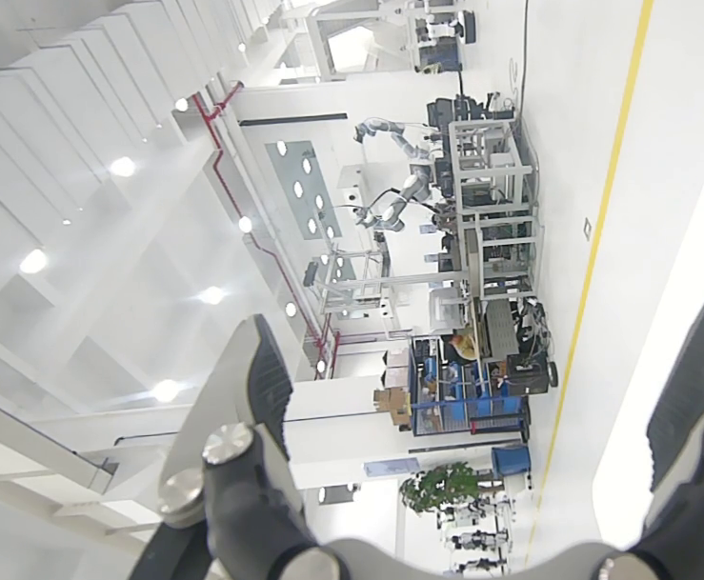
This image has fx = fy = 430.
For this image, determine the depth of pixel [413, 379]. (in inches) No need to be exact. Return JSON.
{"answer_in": 227}
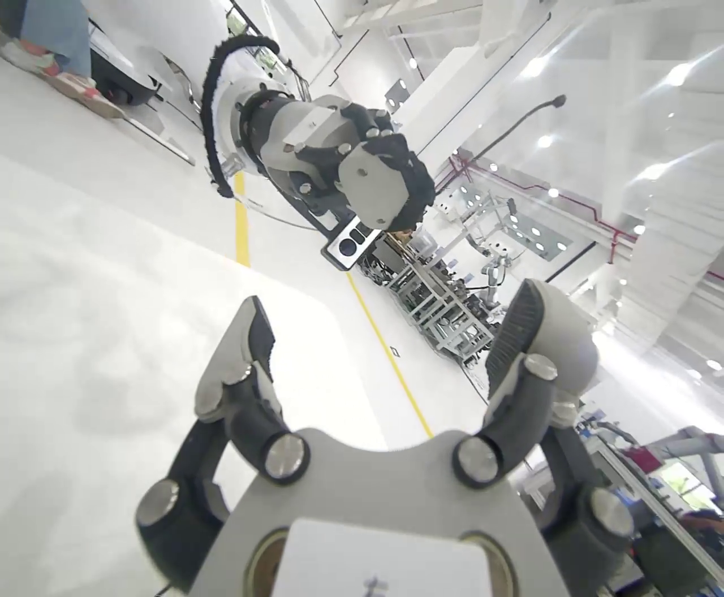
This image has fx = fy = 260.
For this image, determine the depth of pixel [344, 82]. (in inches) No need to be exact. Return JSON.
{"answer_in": 249}
